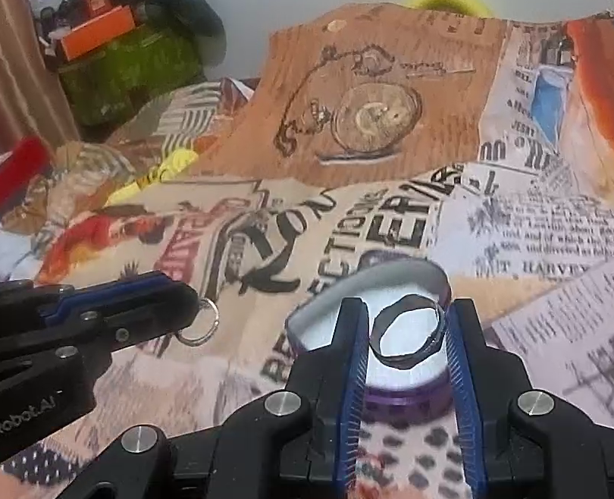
Prompt: Say the depth of the cluttered green stand @ [127, 63]. Give it in cm.
Response: 150.6 centimeters

Prompt: Is the camera closer to the spot at [255, 271] than to the spot at [107, 215]? Return a boolean.
Response: true

Prompt: Work out whether the spot at [143, 180] or the spot at [406, 437] is the more distant one.
Response: the spot at [143, 180]

Prompt: Determine the distance from the spot at [107, 215] to the spot at [406, 437]. Give it in cm.
Response: 40.4 centimeters

Prompt: camera to the spot at [230, 453] distance pls
Give it in cm.
Response: 6.9 centimeters

Prompt: The spot at [147, 437] vs the spot at [65, 183]: is the first one farther from the camera? Return a boolean.
Response: false

Prompt: If you measured straight from the cluttered green stand @ [127, 63] to the spot at [230, 453] with a ruler, what would you get? Give it in cm.
Response: 171.6 centimeters

